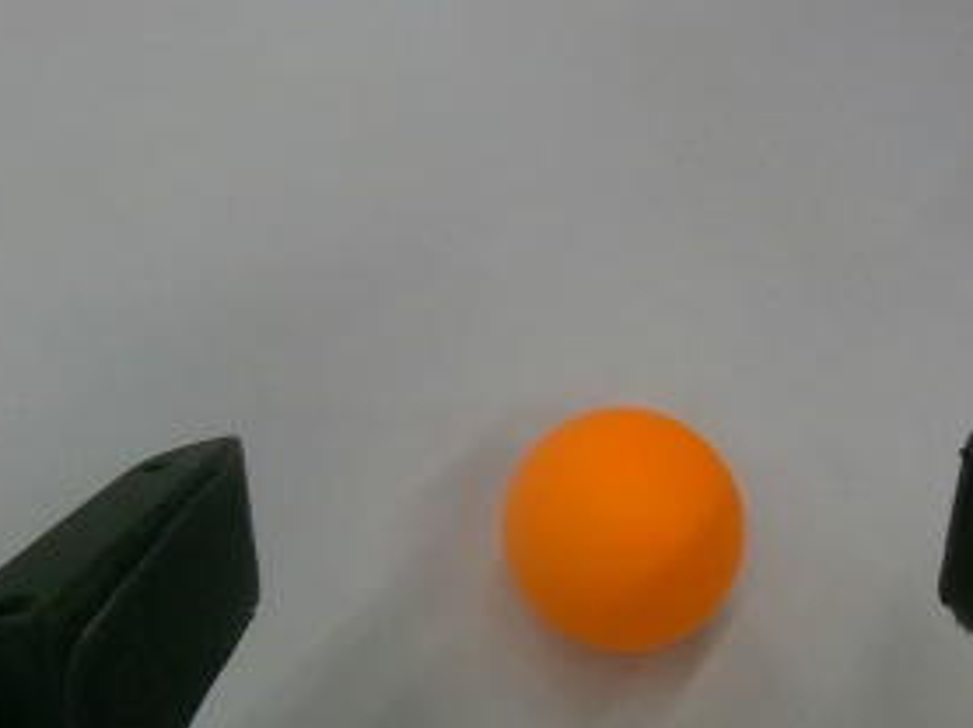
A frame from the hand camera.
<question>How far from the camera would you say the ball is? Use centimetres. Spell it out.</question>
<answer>eleven centimetres</answer>
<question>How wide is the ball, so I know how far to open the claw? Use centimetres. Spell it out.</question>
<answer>four centimetres</answer>
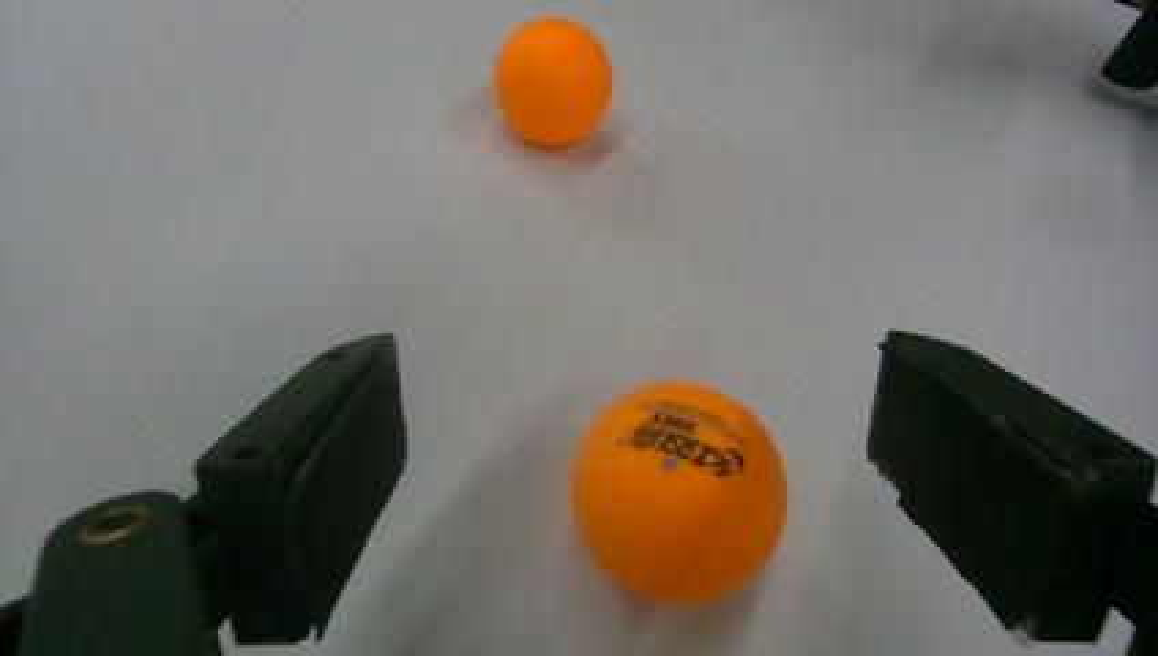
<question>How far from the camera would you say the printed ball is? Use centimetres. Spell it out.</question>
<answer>nine centimetres</answer>
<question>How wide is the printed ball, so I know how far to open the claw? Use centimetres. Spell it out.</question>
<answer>four centimetres</answer>
